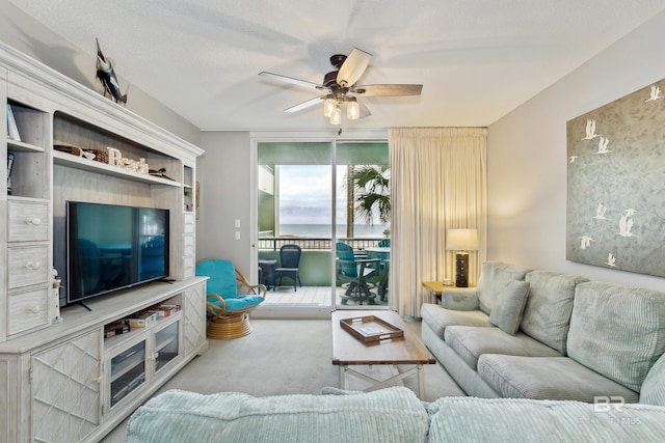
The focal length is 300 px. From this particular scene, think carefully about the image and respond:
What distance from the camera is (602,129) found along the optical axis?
2.27 metres

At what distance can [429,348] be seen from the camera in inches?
122

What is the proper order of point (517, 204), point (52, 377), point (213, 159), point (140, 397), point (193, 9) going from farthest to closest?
point (213, 159)
point (517, 204)
point (140, 397)
point (193, 9)
point (52, 377)

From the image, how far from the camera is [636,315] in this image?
1.69 m

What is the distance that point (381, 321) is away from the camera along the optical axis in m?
2.65

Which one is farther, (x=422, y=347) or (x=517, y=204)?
(x=517, y=204)

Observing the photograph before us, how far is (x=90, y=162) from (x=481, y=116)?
391cm

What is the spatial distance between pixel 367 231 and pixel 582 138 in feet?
8.46

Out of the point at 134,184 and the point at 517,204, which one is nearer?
the point at 134,184

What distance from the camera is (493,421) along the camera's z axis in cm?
68

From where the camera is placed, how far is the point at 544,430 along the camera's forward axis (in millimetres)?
664

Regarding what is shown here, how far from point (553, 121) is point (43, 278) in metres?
3.99

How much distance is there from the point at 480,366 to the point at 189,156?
127 inches

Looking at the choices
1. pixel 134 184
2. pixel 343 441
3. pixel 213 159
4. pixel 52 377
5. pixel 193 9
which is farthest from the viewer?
pixel 213 159

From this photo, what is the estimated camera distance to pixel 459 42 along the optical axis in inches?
85.7

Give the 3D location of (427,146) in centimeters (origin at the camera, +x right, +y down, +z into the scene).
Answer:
(128, -101, 411)

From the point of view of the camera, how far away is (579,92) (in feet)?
8.27

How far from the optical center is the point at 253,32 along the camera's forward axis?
6.77ft

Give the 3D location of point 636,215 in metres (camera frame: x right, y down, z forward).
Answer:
(2.00, -0.04, 2.01)

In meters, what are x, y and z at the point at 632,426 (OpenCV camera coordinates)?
(0.65, 0.45, 0.66)

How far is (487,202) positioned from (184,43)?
3835 mm

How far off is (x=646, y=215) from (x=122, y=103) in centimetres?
375

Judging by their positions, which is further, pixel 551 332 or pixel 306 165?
pixel 306 165
